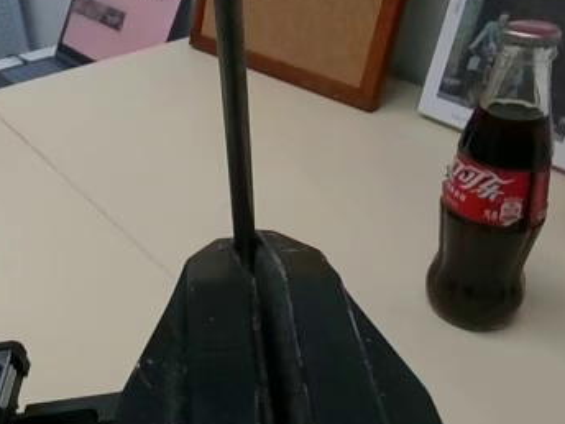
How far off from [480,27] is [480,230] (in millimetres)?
303

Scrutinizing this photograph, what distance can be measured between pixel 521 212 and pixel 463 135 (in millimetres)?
50

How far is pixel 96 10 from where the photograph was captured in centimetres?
112.5

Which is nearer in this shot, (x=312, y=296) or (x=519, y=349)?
(x=312, y=296)

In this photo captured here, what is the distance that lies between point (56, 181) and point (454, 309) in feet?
1.083

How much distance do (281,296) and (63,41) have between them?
1.237 m

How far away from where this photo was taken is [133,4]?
41.44 inches

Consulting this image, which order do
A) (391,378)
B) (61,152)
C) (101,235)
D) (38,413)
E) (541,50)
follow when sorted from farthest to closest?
1. (61,152)
2. (101,235)
3. (541,50)
4. (38,413)
5. (391,378)

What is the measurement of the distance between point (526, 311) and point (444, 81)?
0.282 metres

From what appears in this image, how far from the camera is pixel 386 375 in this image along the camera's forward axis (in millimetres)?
70

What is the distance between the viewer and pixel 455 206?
0.375m

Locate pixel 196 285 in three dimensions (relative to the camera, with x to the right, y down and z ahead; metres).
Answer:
(-0.010, 0.009, 0.077)

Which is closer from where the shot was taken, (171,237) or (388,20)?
(171,237)

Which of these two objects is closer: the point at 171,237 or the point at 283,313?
the point at 283,313

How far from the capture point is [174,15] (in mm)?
985

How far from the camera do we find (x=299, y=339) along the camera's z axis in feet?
0.227

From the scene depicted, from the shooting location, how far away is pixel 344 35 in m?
0.672

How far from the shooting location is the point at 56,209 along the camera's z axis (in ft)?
1.632

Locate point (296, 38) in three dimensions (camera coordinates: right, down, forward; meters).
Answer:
(0.014, -0.188, 0.708)

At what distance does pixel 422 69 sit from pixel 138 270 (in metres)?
0.421

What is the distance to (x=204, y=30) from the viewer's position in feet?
2.619

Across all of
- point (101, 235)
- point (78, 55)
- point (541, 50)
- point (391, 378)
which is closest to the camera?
point (391, 378)

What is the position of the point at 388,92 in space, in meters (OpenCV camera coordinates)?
(0.110, -0.126, 0.709)
